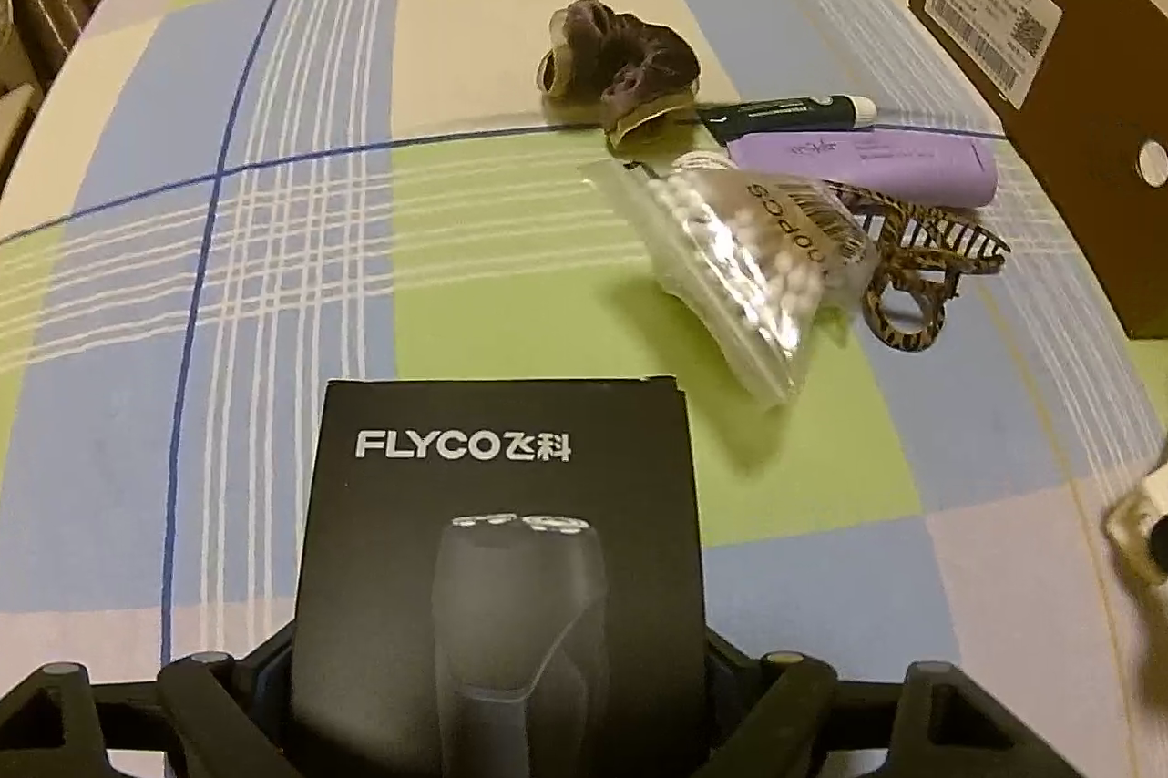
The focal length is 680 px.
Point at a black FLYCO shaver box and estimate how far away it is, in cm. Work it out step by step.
Pixel: (498, 537)
Opposite edges: (298, 597), (702, 592)
Apparent size = √((702 − 298)² + (597 − 592)²) = 404 px
Real size ≈ 7.5 cm
Distance = focal length × real size ÷ apparent size = 680 × 7.5 ÷ 404 = 12.6 cm
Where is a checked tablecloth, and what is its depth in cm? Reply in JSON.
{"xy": [165, 389], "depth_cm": 20.4}
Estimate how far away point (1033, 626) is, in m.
0.154
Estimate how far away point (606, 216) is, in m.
0.223
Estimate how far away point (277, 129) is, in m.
0.252
